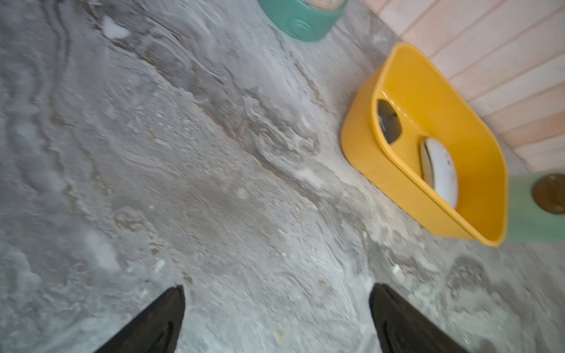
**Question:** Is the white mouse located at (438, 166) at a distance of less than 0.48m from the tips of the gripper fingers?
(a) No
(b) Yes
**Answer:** b

